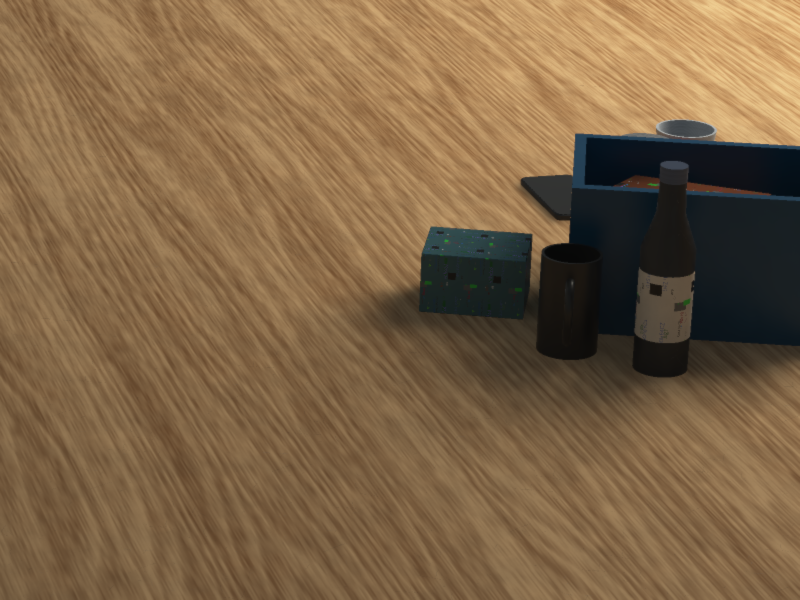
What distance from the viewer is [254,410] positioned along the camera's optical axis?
2998 mm

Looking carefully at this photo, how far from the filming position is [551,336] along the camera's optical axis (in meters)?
3.156

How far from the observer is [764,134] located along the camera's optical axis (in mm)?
3956

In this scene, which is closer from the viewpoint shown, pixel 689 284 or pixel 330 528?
pixel 330 528

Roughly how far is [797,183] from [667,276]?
0.341 meters

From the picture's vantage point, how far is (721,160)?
3.349 m

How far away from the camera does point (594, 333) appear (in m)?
3.165

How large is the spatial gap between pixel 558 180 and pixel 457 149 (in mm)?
189

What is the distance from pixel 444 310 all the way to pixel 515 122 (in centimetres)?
74.4

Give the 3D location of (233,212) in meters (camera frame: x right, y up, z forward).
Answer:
(-0.206, 0.108, 3.575)

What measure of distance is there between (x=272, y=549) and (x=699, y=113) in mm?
1528

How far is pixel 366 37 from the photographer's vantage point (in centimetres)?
433.9

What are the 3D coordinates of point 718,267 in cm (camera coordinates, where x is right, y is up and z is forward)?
(35.2, 3.6, 319.8)

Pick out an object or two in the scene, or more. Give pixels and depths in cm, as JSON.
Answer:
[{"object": "box", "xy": [475, 272], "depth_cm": 325.5}]

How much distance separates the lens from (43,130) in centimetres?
385.7

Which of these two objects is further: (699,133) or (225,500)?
(699,133)

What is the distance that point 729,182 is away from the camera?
335.7 cm

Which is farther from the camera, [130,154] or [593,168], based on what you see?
[130,154]
